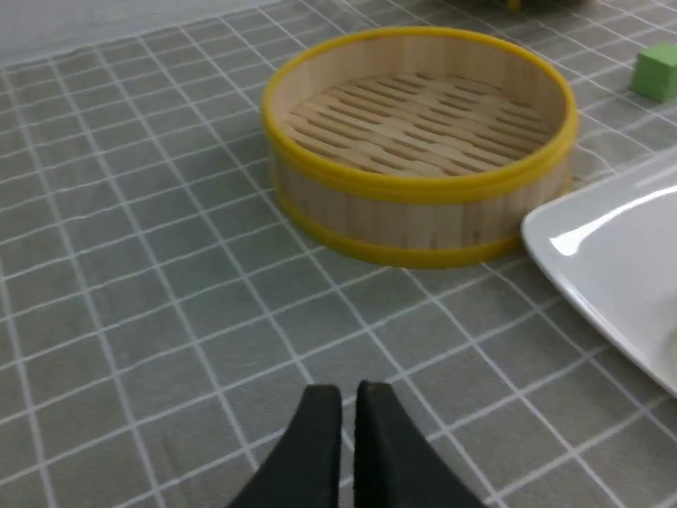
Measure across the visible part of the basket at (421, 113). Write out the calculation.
Real size ≈ 19.8 cm
Opposite edges: (271, 147), (571, 147)
Size in the image = 571 - 271 = 300 px
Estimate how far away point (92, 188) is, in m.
0.496
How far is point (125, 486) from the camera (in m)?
0.314
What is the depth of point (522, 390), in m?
0.347
